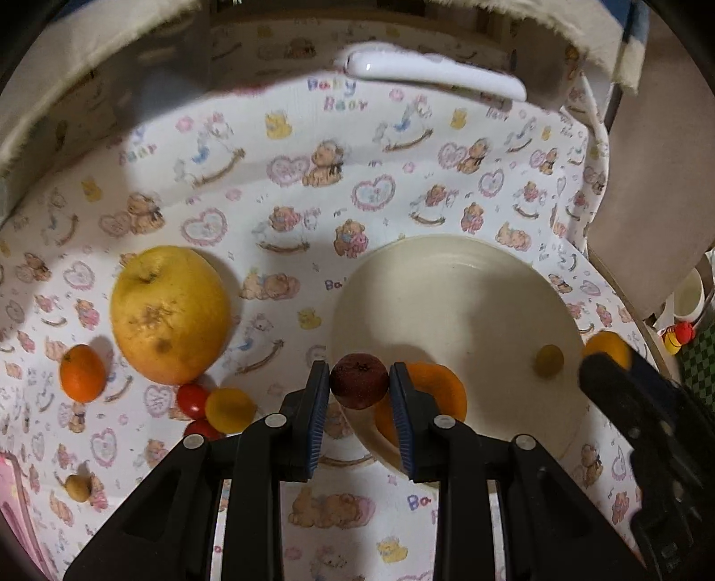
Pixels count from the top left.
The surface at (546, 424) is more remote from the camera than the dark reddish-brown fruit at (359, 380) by 0.026 meters.
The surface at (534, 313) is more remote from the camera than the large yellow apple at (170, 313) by 0.074 meters.
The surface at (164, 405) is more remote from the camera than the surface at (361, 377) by 0.033 meters.
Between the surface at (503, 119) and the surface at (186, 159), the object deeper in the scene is the surface at (503, 119).
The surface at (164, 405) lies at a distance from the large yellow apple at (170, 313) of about 0.084 meters.
